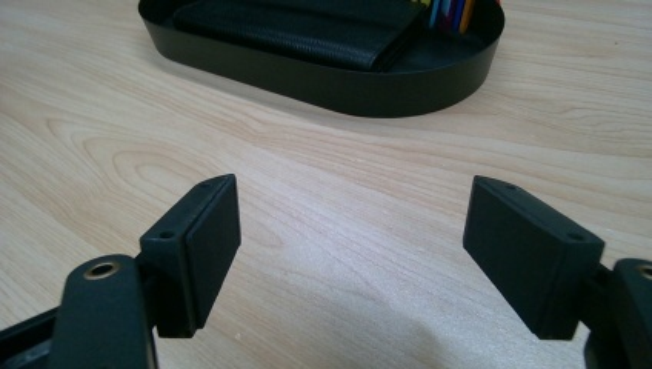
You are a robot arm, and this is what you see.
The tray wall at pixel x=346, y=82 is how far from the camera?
Close to 18.9cm.
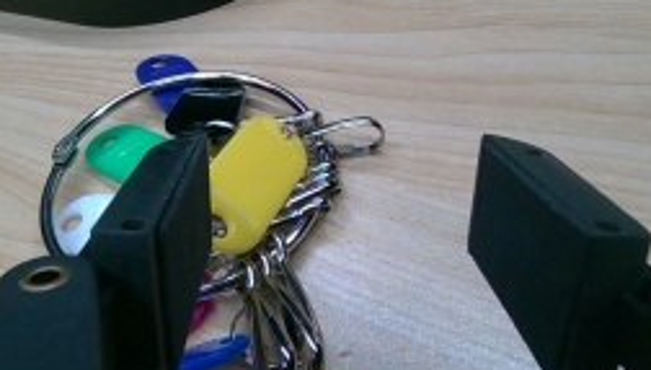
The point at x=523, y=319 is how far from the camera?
Close to 8.8cm.
